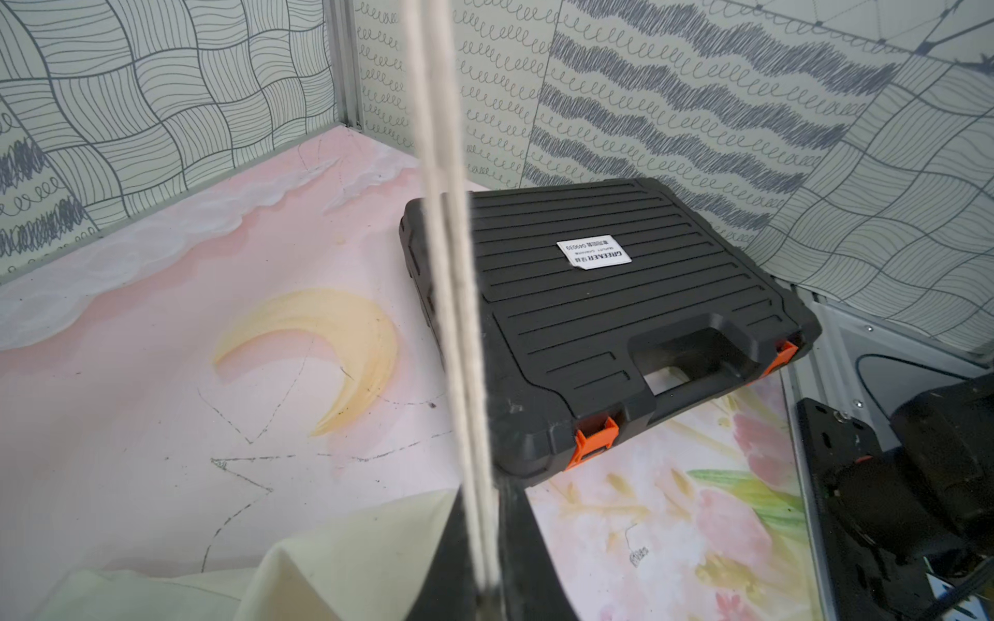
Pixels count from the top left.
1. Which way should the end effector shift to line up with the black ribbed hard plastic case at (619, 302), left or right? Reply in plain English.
Relative to the gripper, the black ribbed hard plastic case at (619, 302) is on the right.
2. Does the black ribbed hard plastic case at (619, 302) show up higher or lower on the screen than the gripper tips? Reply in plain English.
In the frame, the black ribbed hard plastic case at (619, 302) appears higher than the gripper tips.
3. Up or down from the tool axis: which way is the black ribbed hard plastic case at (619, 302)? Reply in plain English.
To aim directly at the black ribbed hard plastic case at (619, 302), the end effector must shift, in its own frame, down.
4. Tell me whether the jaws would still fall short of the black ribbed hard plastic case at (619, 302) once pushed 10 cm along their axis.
yes
